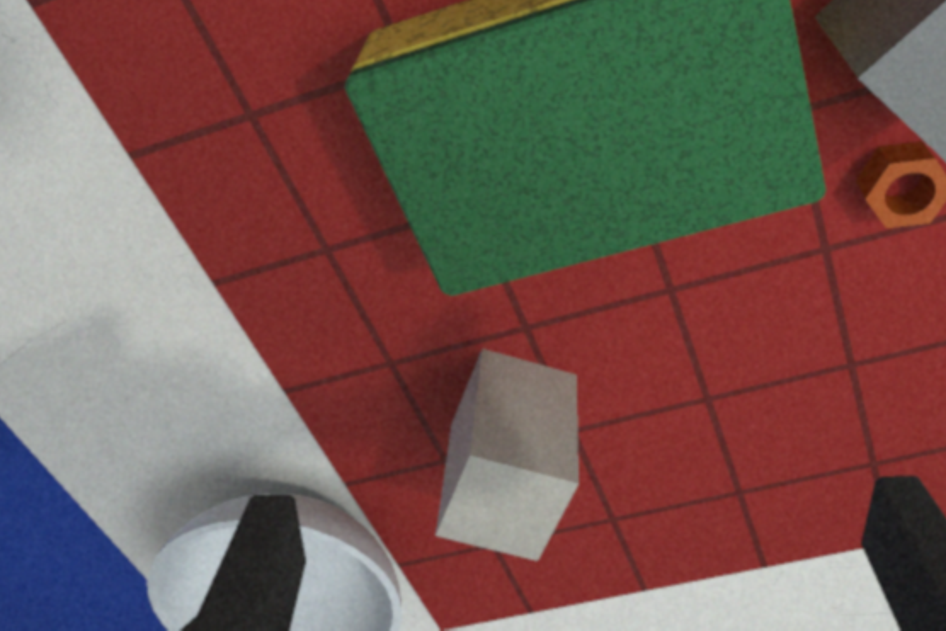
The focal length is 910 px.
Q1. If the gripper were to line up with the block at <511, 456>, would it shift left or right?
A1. Left, I think.

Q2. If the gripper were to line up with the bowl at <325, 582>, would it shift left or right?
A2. Left, I think.

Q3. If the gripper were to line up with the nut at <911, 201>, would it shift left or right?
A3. Right, I think.

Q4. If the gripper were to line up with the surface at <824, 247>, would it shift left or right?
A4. Right, I think.

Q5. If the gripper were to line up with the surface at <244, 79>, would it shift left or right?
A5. Left, I think.

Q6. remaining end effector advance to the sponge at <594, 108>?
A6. About 9.0 cm, forward only.

